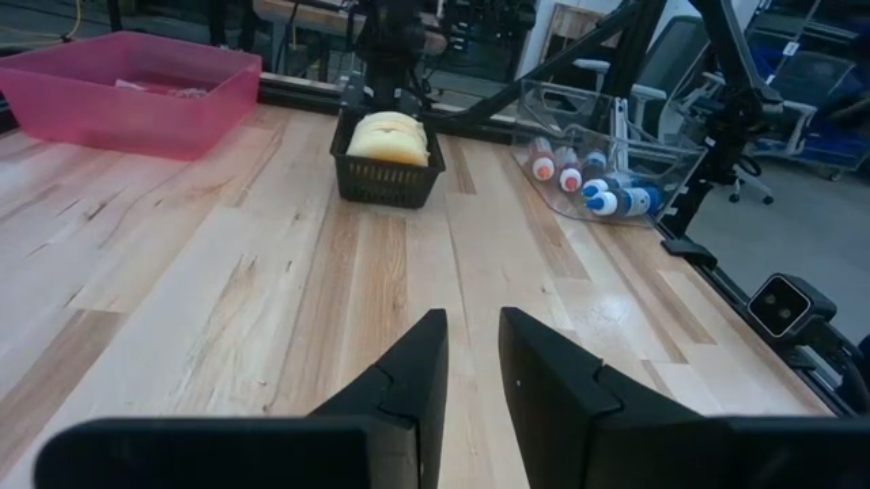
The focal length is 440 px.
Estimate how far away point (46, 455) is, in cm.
3.5
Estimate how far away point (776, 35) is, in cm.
363.8
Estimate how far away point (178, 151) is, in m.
0.456
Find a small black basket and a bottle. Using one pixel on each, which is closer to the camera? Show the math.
Small black basket: at (375, 182), depth: about 44.4 cm
Bottle: at (620, 203), depth: about 53.3 cm
Compare the depths: 44.4 < 53.3
Closer to the camera: small black basket
